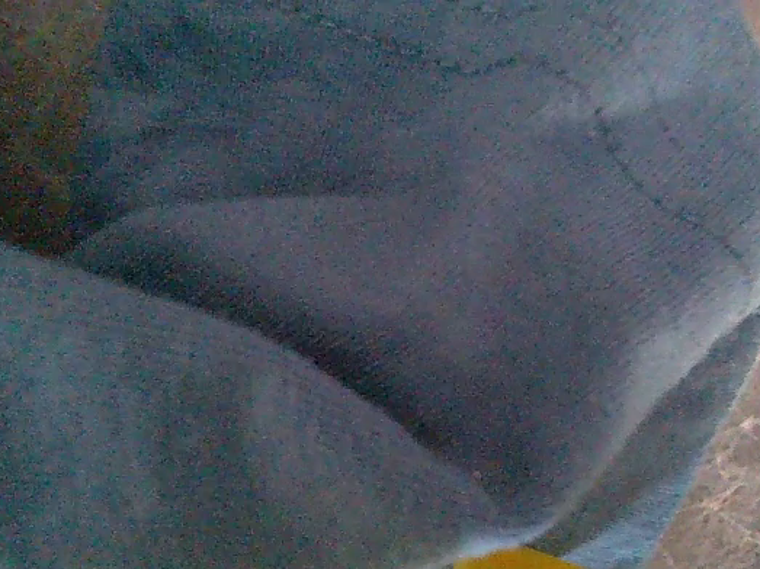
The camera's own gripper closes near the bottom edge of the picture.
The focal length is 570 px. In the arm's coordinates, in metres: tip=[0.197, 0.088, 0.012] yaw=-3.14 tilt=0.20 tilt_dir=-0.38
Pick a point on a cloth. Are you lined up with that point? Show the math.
Cloth: pixel (427, 276)
Where the gripper would land: (415, 557)
Error right in the picture ≈ 0.003 m
Error up in the picture ≈ 0.049 m
Picture right, in the arm's axes = (cos(yaw), sin(yaw)) = (cos(-3.14), sin(-3.14)) = (-1.000, -0.002)
Picture up, in the arm's axes = (-sin(yaw), cos(yaw)) = (0.002, -1.000)
Move = error right · picture right + error up · picture up = 0.003 · (-1.000, -0.002) + 0.049 · (0.002, -1.000) = (-0.003, -0.049) m
Goal = tip + move = (0.197, 0.088) + (-0.003, -0.049) = (0.194, 0.039) m
Distance to move = √((-0.003)² + (-0.049)²) = 0.049 m
Lined up (within 0.02 m)? 0.049 ≥ 0.02, so no
